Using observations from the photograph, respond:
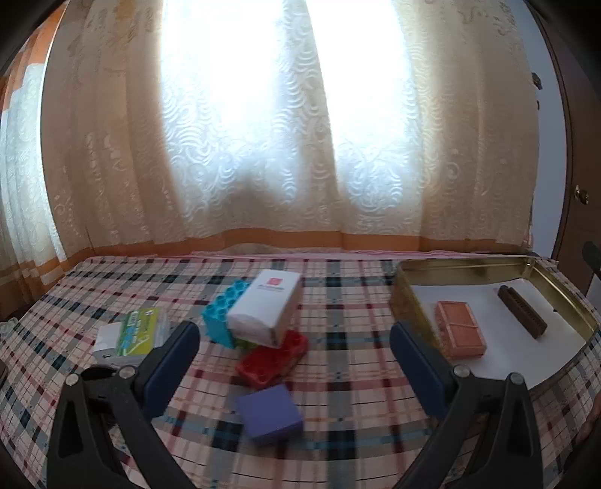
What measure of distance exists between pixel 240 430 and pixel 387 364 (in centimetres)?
13.8

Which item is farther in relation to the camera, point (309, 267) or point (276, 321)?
point (309, 267)

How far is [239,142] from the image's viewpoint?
13.46 inches

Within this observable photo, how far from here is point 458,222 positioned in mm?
338

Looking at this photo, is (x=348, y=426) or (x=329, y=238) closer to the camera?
(x=348, y=426)

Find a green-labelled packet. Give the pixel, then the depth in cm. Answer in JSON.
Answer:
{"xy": [135, 333], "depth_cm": 18.3}

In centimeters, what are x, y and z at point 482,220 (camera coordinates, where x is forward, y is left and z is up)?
(32.8, -36.3, 7.2)

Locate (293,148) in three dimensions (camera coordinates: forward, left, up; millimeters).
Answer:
(304, 0, 157)

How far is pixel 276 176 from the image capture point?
1.116ft

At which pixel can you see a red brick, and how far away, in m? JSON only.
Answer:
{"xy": [271, 357], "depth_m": 0.175}

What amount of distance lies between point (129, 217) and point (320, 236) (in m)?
0.38

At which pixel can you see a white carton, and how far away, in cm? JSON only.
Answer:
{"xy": [266, 307], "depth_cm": 18.0}

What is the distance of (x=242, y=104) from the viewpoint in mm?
300

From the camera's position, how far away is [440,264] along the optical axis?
0.25 m

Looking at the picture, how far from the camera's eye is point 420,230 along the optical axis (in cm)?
36.1

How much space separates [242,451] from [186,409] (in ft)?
0.20

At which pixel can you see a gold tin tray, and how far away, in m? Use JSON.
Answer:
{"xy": [466, 268], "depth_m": 0.251}

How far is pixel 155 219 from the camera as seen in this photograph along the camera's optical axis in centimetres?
37.2

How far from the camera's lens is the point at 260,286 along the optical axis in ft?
0.68

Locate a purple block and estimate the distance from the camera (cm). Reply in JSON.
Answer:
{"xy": [269, 414], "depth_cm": 13.0}

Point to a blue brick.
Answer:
(222,313)

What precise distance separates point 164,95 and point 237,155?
17.0 cm

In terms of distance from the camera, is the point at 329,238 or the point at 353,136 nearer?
the point at 353,136
